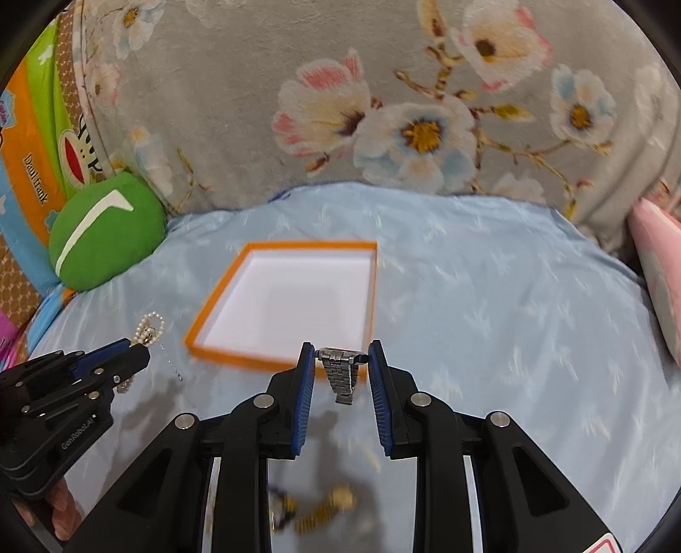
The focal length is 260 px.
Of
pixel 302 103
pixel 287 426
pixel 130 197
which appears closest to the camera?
pixel 287 426

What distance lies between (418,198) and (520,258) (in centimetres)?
20.0

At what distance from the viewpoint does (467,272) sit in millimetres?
337

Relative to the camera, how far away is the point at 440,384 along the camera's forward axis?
0.232m

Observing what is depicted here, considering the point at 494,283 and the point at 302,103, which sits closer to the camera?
the point at 494,283

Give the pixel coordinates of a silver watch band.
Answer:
(340, 374)

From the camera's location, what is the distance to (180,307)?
0.343m

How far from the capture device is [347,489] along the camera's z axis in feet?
0.529

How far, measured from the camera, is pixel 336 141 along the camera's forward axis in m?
0.407

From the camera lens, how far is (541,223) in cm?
39.7

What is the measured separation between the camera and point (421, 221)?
0.396 meters

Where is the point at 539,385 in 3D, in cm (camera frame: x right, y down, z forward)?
(20.8, 10.4, 20.5)

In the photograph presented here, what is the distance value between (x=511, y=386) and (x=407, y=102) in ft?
1.343

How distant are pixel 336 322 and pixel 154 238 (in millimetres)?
501

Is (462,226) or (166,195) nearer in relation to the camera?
(462,226)

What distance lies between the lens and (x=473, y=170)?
40.2 centimetres

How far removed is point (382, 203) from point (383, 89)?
196 mm

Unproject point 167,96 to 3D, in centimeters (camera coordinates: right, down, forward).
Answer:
(-34.2, -36.9, 32.5)
